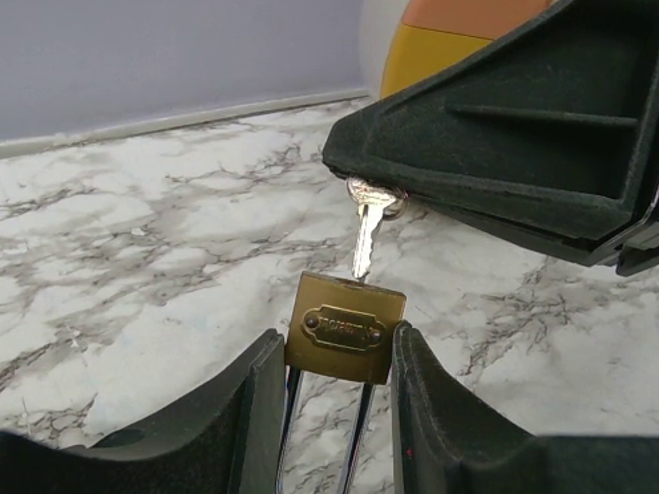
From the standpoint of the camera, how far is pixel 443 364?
0.371 m

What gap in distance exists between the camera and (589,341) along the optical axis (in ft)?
1.338

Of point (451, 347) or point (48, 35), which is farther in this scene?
point (48, 35)

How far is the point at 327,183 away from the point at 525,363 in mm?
259

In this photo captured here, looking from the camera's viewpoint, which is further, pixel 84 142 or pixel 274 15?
pixel 274 15

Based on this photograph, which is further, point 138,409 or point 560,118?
point 138,409

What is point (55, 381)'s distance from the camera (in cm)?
32.2

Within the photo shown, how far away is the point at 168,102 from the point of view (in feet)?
1.962

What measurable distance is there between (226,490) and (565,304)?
0.423 meters

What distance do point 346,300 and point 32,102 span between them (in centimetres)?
50.1

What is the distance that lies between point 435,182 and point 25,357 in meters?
0.306

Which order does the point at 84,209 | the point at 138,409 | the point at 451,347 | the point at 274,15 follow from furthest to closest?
the point at 274,15
the point at 84,209
the point at 451,347
the point at 138,409

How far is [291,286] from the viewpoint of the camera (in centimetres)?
41.2

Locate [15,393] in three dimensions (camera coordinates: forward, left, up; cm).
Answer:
(31.3, 18.5, -8.7)

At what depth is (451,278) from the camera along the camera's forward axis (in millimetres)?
446

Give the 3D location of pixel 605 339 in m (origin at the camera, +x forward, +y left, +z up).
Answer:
(0.413, -0.229, -0.076)

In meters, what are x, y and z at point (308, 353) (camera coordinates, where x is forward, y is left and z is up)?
(0.138, 0.005, -0.029)

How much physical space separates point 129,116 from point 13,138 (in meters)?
0.111

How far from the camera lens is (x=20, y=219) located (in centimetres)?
43.0

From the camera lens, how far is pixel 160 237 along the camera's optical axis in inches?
17.14

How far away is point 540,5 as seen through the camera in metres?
0.379

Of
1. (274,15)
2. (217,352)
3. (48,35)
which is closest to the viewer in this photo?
(217,352)

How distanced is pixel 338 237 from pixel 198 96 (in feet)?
0.886
